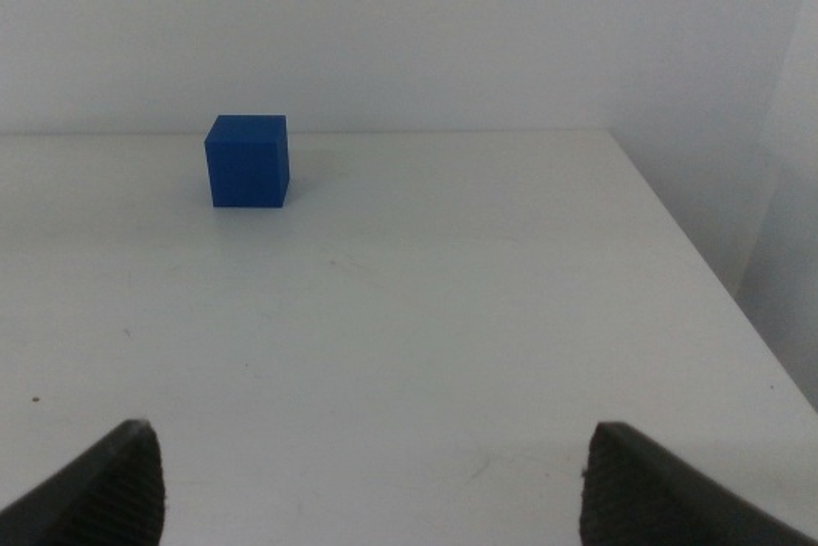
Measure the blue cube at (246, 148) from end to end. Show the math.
Real span ≈ 6.7 cm
Edge pixels: (246, 115), (246, 206)
Span in the image = 206 - 115 = 91 px
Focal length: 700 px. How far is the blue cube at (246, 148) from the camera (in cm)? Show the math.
Distance = focal length * real span / span in the image = 700 * 6.7 / 91 = 51.5 cm
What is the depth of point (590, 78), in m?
0.612
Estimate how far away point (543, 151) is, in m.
0.598
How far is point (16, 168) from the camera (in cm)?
57.8
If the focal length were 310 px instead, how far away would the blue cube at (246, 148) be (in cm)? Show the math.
Distance = focal length * real span / span in the image = 310 * 6.7 / 91 = 22.8 cm
